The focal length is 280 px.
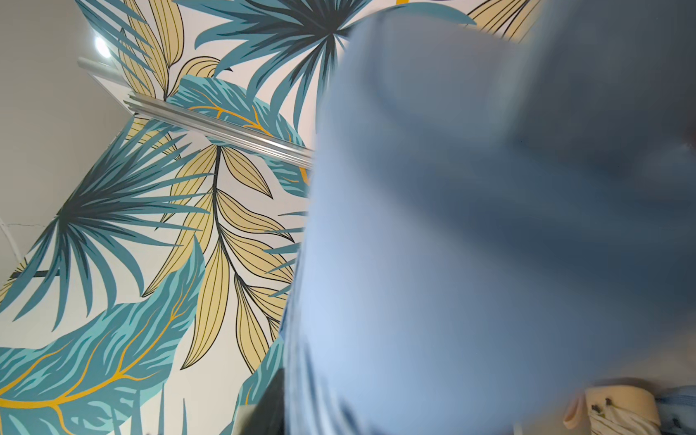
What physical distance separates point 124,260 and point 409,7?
65.2 centimetres

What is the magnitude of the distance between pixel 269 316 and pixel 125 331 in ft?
0.864

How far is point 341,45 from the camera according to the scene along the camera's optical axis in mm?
437

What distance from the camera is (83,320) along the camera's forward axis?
0.493m

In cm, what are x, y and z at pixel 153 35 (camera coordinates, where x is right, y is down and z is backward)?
(-36.5, -31.8, -51.0)

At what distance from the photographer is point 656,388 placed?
239 millimetres

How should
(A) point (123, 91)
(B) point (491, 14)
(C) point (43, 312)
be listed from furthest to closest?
(A) point (123, 91)
(C) point (43, 312)
(B) point (491, 14)

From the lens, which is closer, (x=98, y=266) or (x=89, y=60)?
(x=98, y=266)

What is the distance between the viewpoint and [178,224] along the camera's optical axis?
587mm

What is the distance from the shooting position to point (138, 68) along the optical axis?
0.594 meters

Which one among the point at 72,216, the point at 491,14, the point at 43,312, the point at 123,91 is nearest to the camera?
the point at 491,14

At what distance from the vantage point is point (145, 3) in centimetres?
46.0

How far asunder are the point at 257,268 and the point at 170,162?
0.317 meters

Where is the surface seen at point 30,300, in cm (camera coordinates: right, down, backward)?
(-58.9, 14.5, -48.9)

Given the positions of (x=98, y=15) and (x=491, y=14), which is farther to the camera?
(x=98, y=15)

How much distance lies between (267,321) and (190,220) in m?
0.266

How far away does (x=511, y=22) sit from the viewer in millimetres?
355

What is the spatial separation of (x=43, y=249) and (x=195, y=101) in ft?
1.351

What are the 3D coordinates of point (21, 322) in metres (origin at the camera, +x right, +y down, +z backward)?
(-0.591, 0.178, -0.475)

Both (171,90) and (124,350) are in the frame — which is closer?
(124,350)

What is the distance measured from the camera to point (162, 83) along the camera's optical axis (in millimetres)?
611

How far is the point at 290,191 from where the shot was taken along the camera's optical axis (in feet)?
2.181

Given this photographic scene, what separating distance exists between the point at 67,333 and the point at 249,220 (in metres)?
0.373
